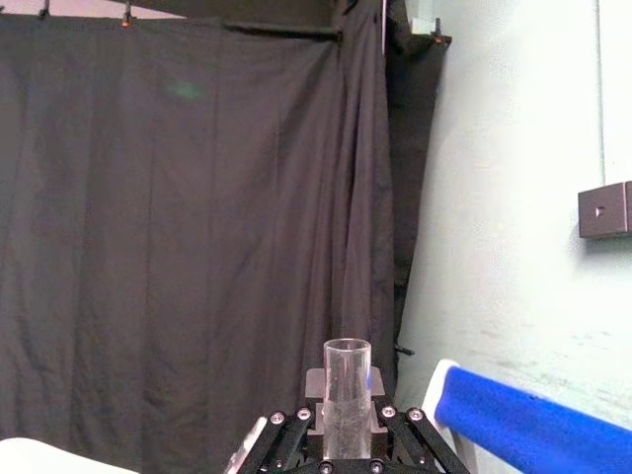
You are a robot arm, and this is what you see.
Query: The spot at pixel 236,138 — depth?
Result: 120.9 centimetres
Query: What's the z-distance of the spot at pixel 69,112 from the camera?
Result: 121.1 centimetres
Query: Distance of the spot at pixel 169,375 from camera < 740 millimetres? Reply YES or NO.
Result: NO
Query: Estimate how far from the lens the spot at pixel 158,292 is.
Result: 114.1 centimetres
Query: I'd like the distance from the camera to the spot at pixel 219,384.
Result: 110.4 centimetres
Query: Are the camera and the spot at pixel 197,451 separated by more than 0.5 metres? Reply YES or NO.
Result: YES
